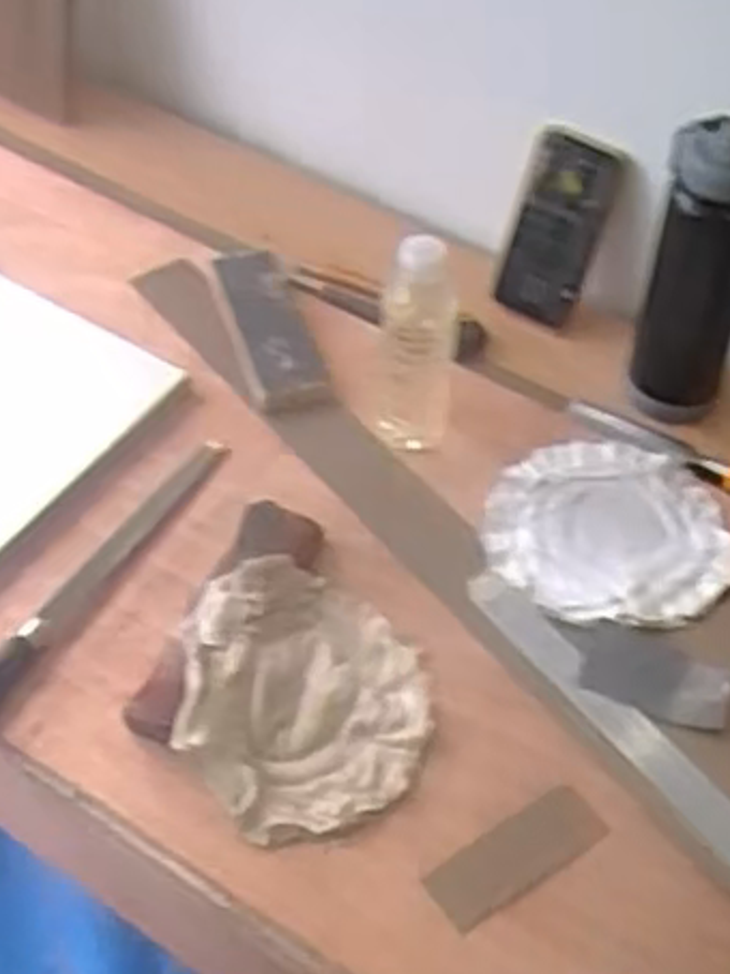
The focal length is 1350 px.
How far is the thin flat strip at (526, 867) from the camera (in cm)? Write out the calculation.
Edges: (439, 908), (588, 806)
Real size: about 11.0 cm
Size in pixels = sqrt((588 - 439)^2 + (908 - 806)^2) = 181 px
Depth = focal length * real size / size in pixels = 1350 * 11.0 / 181 = 82.0 cm
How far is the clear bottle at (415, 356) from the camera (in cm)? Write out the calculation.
Edges: (427, 233), (405, 452)
Real size: about 16.7 cm
Size in pixels = sqrt((427 - 405)^2 + (452 - 233)^2) = 220 px
Depth = focal length * real size / size in pixels = 1350 * 16.7 / 220 = 102.5 cm
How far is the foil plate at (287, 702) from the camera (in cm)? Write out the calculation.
Edges: (279, 557), (279, 845)
Real size: about 18.7 cm
Size in pixels = 845 - 557 = 288 px
Depth = focal length * real size / size in pixels = 1350 * 18.7 / 288 = 87.7 cm
